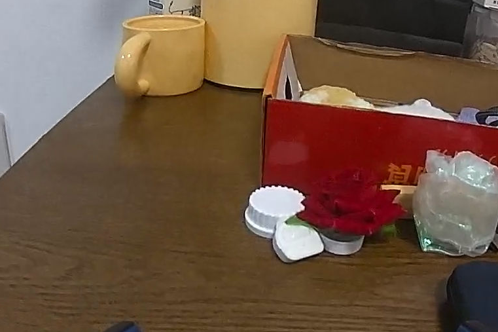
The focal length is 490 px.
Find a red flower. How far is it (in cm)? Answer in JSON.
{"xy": [347, 203], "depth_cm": 27.8}
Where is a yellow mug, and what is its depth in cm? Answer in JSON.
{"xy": [162, 52], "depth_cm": 48.8}
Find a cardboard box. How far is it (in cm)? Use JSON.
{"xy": [307, 141], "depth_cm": 32.7}
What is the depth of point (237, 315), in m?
0.242
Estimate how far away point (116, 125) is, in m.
0.436
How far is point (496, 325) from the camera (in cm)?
21.4
